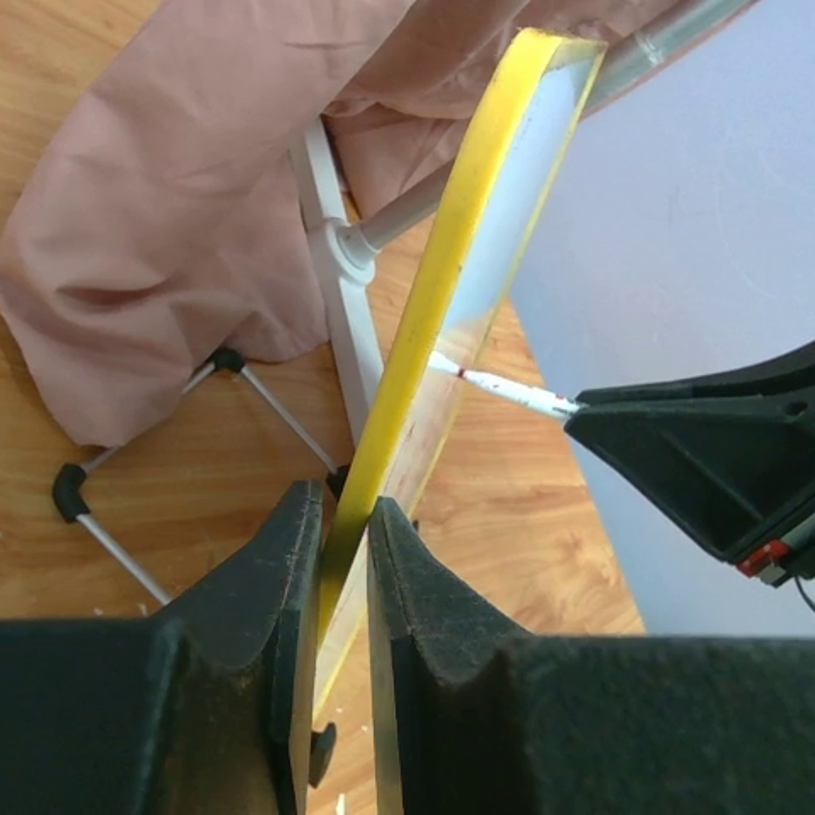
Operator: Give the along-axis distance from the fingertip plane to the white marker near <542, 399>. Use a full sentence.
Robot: To be level with the white marker near <542, 399>, the gripper must still advance 12 cm.
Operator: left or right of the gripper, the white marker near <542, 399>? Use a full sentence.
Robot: Horizontally, the white marker near <542, 399> is offset from the gripper to the right.
